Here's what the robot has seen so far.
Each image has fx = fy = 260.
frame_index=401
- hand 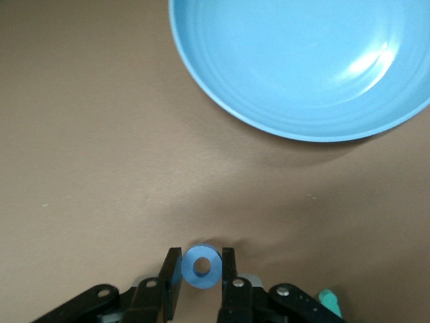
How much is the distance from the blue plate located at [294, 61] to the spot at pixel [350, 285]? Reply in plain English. The distance is about 16.1 centimetres.
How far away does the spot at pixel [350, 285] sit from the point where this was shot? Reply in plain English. I'd estimate 17.5 centimetres.
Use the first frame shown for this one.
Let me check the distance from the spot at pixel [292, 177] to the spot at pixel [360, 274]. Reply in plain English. Around 8.0 centimetres.
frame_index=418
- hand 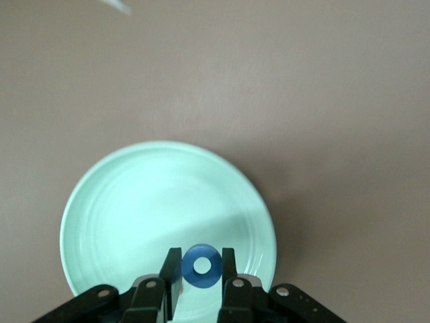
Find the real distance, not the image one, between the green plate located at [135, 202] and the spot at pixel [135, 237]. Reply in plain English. Around 3.5 centimetres, point to point.
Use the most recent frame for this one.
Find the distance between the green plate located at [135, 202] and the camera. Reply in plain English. 25.1 centimetres or so.
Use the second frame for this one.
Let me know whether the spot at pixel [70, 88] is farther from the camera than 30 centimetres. Nope.
